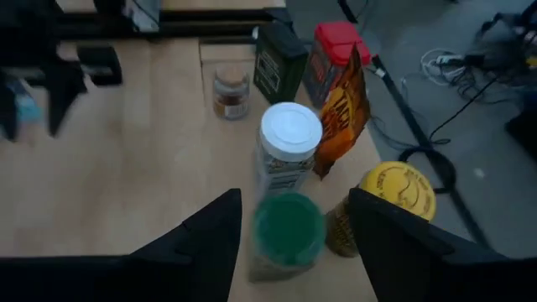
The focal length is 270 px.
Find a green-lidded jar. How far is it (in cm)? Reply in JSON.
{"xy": [289, 226], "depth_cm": 16.2}
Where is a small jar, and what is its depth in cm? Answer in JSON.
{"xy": [232, 79], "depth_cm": 27.7}
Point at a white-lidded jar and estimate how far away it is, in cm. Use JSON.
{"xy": [291, 127], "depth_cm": 19.9}
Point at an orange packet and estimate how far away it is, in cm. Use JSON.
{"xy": [346, 113], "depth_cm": 24.4}
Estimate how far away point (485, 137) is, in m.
1.612
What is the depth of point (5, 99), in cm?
30.1
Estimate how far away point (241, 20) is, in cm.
63.4
